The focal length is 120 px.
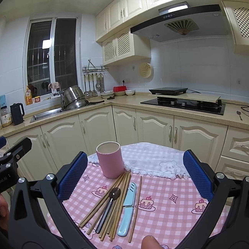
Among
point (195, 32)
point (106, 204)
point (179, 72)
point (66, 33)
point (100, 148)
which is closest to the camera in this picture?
point (106, 204)

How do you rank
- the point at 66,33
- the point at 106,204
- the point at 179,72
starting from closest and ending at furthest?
the point at 106,204 → the point at 179,72 → the point at 66,33

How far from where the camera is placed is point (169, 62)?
122.7 cm

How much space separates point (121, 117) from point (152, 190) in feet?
3.499

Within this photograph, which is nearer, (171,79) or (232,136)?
(232,136)

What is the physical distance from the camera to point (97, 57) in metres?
1.685

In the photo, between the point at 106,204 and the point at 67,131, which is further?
the point at 67,131

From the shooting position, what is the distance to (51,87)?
120.2 cm

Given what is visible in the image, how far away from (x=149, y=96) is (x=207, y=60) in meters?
0.848

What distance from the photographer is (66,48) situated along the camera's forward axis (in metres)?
1.396

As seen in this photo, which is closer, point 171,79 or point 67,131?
point 67,131

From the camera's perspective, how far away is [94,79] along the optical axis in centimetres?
176.2

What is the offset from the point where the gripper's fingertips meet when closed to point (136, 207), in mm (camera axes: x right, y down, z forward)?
(13, 197, 130)

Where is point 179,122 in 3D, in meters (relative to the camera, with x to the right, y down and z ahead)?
(0.399, -0.012, 0.790)

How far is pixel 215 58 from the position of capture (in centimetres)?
78.7

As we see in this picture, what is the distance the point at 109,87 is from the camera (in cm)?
198.3

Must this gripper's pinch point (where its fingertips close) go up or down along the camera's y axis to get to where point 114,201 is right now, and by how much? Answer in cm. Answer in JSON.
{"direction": "down", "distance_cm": 19.3}

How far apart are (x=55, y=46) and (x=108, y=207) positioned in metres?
1.987

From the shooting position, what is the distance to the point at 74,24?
1299 mm

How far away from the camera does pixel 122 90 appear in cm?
186.8

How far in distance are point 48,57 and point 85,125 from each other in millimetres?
1212

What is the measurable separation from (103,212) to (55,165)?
1118 mm

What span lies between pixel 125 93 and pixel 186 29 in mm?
1300

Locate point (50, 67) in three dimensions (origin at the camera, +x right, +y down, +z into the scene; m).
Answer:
(-1.112, -0.799, 1.344)

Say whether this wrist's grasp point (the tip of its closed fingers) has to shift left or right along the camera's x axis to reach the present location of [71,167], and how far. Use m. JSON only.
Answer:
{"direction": "left", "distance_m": 0.057}

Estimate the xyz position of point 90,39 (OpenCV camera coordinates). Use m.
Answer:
(-0.601, -1.357, 1.507)

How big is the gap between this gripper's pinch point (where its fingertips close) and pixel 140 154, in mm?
387
